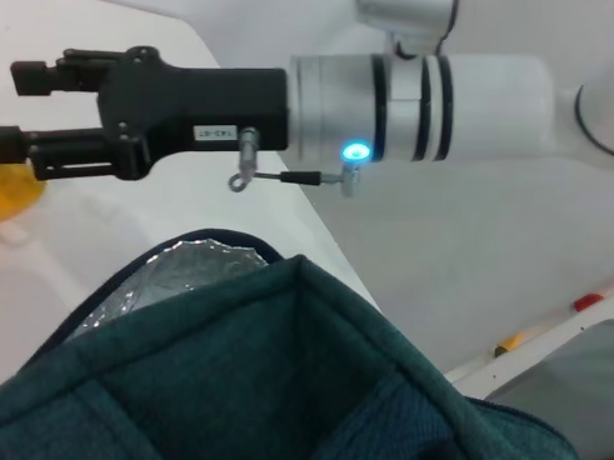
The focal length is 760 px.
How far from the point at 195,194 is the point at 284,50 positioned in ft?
1.79

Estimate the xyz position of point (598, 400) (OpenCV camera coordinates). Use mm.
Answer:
(330, 194, 864)

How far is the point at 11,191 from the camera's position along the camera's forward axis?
0.40 metres

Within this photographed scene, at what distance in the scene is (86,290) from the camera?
450 millimetres

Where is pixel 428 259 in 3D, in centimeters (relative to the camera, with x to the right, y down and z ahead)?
(25.7, 6.2, 160.5)

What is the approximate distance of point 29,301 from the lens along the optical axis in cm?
40.7

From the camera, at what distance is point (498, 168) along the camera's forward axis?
1.51 meters

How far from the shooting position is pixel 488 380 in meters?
1.67

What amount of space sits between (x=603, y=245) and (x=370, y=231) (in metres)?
0.47

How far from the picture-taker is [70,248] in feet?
1.51

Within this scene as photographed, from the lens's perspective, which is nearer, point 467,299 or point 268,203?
point 268,203

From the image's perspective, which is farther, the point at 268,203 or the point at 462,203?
the point at 462,203

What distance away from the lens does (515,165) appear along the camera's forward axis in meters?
1.50

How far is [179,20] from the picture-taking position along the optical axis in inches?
31.54

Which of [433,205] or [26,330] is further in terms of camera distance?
[433,205]

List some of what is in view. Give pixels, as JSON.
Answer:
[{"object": "bag", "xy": [283, 411]}]

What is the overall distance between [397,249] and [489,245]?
193 millimetres

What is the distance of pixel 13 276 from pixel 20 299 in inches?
0.53
